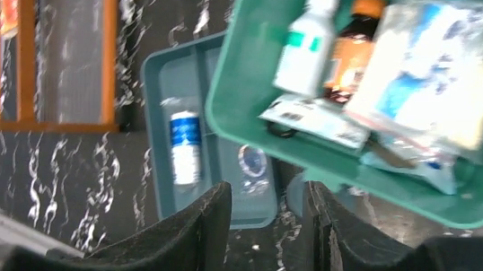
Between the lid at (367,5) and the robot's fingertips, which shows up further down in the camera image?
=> the robot's fingertips
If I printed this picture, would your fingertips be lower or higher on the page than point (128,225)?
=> higher
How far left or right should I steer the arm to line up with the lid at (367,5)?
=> right 8.6 cm
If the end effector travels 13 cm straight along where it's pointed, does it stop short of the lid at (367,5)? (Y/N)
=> Y
